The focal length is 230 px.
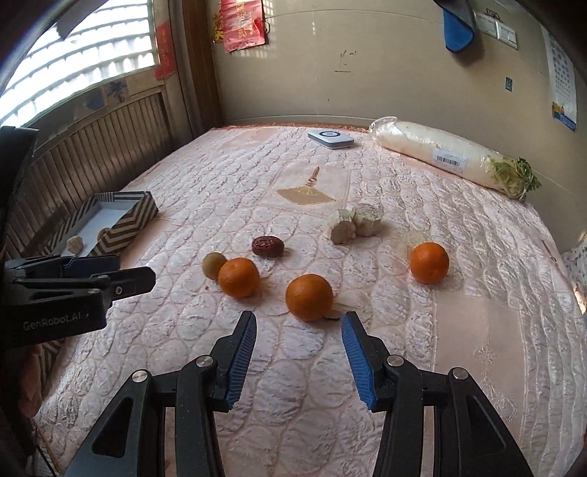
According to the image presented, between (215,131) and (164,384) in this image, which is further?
(215,131)

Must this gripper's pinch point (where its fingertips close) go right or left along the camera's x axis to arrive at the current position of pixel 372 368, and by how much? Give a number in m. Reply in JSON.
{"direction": "right", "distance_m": 0.027}

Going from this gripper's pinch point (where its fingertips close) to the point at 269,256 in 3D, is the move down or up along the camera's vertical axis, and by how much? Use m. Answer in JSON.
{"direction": "up", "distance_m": 0.040}

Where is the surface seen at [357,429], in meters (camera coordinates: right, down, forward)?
(0.036, 0.098, 0.100)

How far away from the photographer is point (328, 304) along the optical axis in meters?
0.143

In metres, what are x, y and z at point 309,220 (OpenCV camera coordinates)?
(0.015, -0.042, 0.232)

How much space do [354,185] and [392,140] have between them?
0.155 m

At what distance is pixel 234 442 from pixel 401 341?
4.98 inches

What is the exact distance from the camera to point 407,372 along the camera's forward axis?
0.221 ft

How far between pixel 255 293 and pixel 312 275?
5.2 cm

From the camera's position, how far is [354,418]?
0.106 m

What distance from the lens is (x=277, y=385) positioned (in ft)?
0.410

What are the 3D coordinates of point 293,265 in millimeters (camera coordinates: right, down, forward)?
(-1, 4, 191)

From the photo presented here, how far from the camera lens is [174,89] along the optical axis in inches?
19.72

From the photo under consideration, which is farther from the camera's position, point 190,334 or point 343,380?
point 190,334

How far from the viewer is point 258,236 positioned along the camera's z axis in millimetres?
221

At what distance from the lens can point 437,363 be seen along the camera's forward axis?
0.393 feet

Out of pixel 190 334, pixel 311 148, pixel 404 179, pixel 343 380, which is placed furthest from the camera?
pixel 311 148

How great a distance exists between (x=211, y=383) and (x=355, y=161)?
35.6cm

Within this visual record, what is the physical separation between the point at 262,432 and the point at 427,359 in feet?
0.382

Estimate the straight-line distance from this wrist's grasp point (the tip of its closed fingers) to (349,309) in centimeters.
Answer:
4.8

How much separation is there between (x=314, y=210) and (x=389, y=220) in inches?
3.24

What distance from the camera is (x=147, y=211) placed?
25.0 centimetres

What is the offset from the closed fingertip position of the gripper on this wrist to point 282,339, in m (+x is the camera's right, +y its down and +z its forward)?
(-0.010, 0.017, 0.018)

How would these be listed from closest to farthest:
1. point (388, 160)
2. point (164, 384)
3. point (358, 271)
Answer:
point (164, 384), point (358, 271), point (388, 160)

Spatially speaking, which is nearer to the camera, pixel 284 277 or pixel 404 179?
pixel 284 277

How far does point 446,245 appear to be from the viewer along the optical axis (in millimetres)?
193
